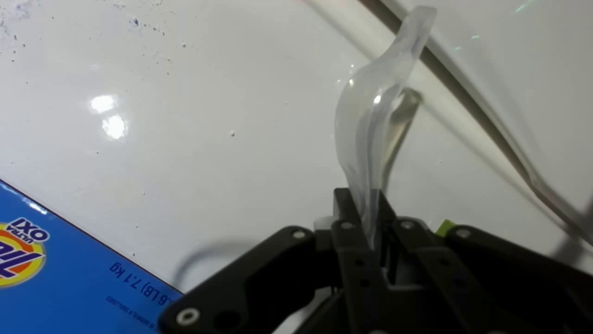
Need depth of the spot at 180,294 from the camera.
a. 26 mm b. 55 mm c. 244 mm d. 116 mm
c
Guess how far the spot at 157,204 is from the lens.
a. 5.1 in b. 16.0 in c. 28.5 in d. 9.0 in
d
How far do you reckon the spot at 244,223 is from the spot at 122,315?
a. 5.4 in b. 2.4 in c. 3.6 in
c
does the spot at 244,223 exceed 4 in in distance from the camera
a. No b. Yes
b
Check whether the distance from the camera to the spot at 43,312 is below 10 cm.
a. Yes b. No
b
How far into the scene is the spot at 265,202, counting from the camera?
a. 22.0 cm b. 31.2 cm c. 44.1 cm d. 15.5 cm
a
